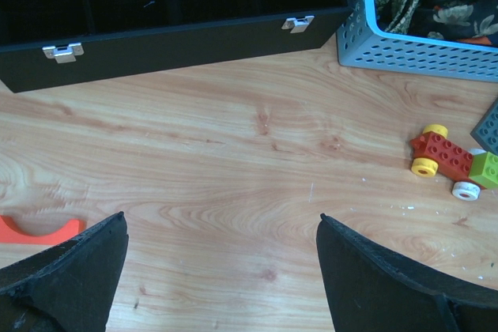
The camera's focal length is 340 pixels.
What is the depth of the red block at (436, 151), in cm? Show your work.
True span ~ 7.4 cm
Endpoints: (414, 139), (469, 170)
Span in the image = sqrt((469 - 414)**2 + (170 - 139)**2) = 63 px
Distance from the camera = focal length * true span / span in the image = 340 * 7.4 / 63 = 39.9 cm
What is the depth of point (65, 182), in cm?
33.7
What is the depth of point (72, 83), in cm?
34.9
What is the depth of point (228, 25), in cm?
31.7
